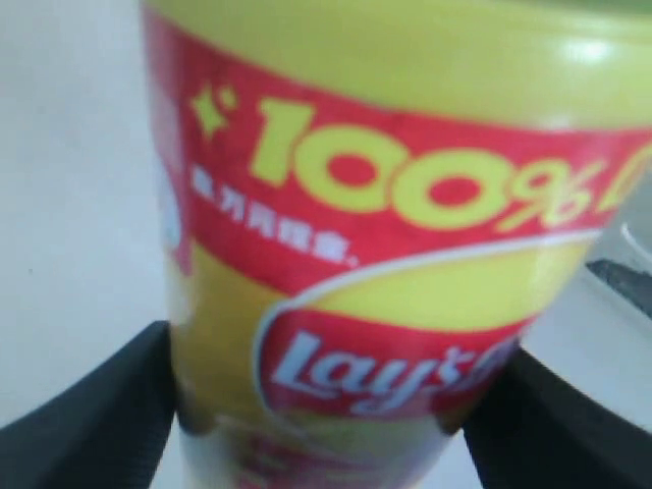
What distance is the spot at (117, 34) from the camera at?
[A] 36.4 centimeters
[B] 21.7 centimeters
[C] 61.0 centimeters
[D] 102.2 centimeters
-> A
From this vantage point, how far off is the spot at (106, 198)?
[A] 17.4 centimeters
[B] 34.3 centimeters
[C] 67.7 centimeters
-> B
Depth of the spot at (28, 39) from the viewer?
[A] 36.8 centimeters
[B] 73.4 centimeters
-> A
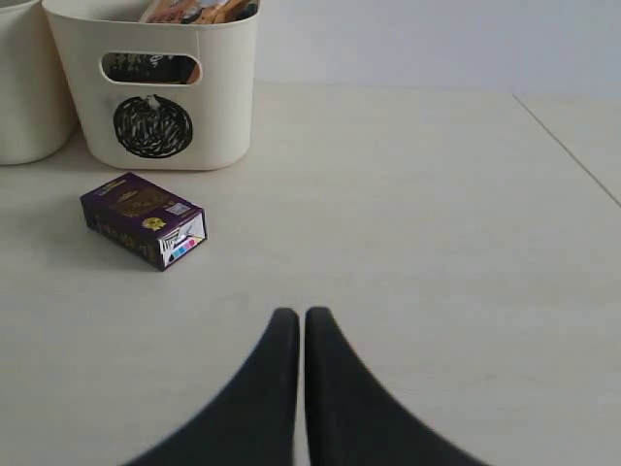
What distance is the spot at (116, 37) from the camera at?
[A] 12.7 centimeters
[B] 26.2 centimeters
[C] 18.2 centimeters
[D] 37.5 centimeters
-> D
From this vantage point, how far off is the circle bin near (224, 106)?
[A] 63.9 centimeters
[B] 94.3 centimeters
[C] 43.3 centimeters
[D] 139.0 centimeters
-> C
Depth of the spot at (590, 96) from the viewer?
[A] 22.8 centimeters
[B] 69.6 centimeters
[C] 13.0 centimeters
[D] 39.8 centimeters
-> B
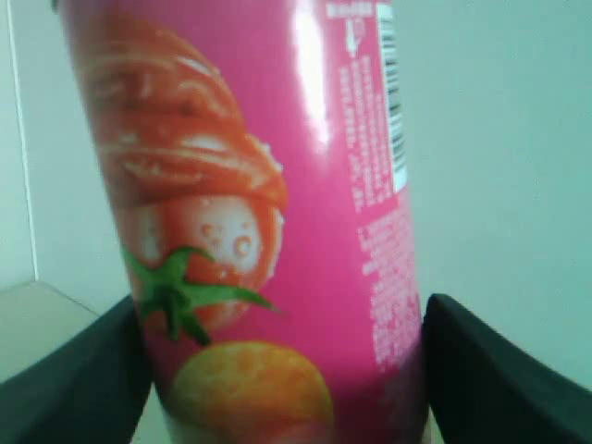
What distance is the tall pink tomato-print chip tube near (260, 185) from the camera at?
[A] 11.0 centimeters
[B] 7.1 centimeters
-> B
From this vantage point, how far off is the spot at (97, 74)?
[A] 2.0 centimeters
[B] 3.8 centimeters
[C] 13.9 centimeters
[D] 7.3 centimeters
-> D
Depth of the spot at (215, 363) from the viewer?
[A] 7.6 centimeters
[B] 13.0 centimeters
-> A
